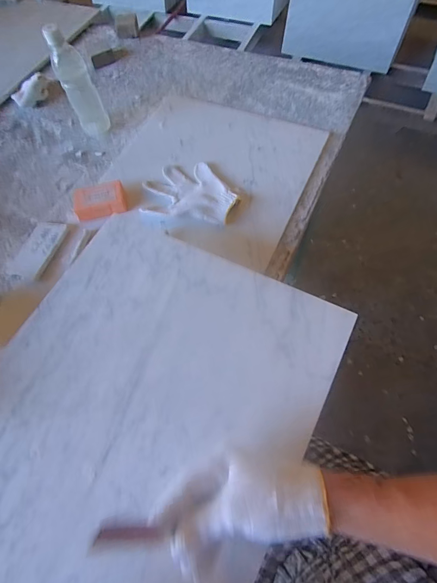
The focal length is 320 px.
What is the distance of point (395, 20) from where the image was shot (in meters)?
1.634

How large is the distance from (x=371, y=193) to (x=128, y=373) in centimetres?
166.8

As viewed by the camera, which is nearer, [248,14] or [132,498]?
[132,498]

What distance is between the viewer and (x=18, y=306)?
1.860ft

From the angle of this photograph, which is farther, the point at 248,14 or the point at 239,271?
the point at 248,14

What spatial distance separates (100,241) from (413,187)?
171.6 cm

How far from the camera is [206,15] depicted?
204.0 cm

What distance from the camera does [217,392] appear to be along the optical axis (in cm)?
39.3

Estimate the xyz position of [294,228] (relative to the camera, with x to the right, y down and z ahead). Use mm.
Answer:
(142, -118, 602)

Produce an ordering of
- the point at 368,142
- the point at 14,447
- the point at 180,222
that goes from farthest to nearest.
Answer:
the point at 368,142, the point at 180,222, the point at 14,447

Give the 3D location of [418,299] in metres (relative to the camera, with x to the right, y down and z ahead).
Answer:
(0.869, 0.034, 1.402)

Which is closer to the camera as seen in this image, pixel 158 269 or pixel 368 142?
pixel 158 269

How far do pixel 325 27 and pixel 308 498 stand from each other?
2.170 metres

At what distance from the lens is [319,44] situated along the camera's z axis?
1764 mm

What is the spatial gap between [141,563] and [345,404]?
1.082 metres

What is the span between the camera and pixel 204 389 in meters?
0.395

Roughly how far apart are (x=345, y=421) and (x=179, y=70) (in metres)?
1.260

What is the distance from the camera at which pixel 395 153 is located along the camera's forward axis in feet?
5.709

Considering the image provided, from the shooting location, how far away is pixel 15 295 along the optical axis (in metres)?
0.583

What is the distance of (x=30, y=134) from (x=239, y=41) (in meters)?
1.853

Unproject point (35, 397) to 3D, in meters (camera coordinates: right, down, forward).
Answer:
(-0.232, 0.134, 0.409)

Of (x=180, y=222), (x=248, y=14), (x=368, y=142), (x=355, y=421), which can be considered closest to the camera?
(x=180, y=222)

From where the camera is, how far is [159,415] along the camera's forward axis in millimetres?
386
